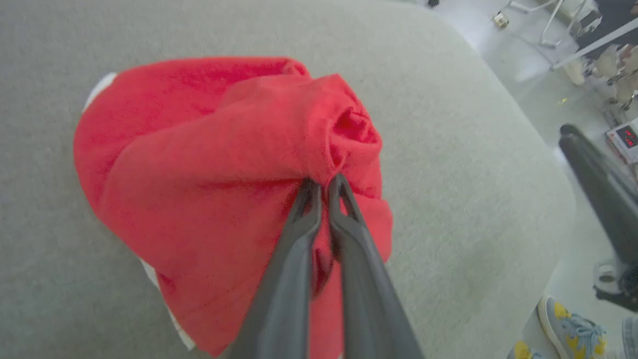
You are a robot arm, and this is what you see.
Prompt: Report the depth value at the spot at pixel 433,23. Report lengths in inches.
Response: 19.1in

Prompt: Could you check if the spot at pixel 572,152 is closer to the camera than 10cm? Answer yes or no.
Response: no

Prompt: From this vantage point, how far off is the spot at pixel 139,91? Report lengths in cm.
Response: 17.4cm

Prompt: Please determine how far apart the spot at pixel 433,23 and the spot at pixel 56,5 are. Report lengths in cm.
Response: 54.1cm

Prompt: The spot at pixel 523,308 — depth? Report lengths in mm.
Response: 289mm

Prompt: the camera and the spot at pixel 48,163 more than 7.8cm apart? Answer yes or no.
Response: yes

